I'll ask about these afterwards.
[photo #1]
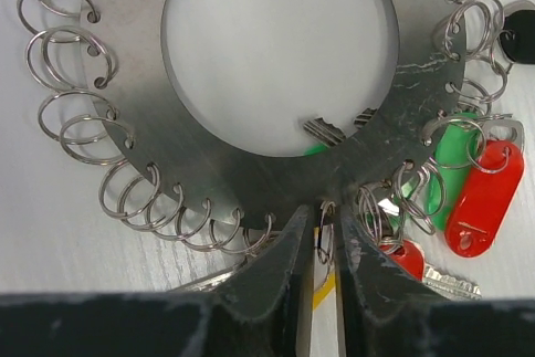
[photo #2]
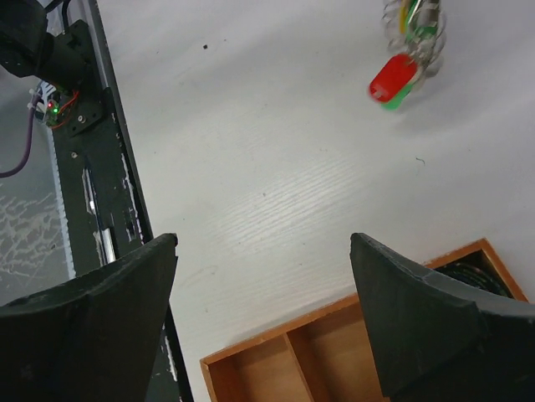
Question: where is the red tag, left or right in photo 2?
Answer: Right

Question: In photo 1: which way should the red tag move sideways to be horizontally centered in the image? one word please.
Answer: Left

